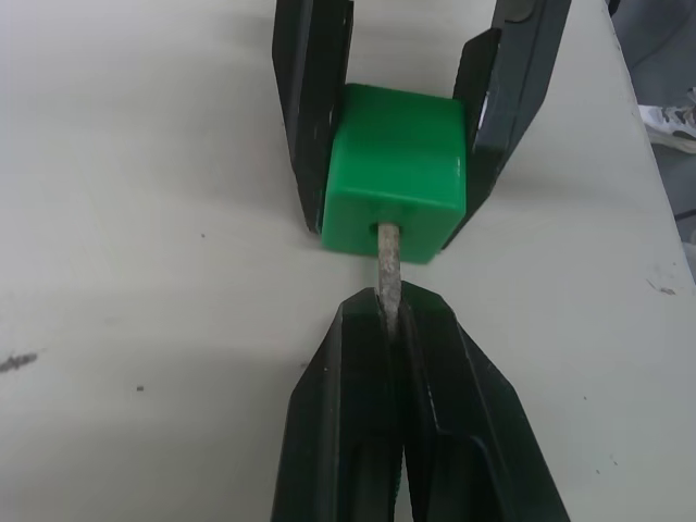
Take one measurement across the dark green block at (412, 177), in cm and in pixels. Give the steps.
True size ≈ 2.6 cm
Opposite edges: (330, 165), (466, 185)
Size in the image = √((466 - 330)² + (185 - 165)²) = 137 px
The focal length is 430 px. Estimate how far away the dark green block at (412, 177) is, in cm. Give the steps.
Depth = focal length × true size / size in the image = 430 × 2.6 / 137 = 8.2 cm
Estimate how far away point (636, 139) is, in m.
0.130
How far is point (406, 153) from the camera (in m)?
0.081
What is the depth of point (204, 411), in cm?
8.1
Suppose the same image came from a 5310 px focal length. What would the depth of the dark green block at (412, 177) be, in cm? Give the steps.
Depth = focal length × true size / size in the image = 5310 × 2.6 / 137 = 100.8 cm
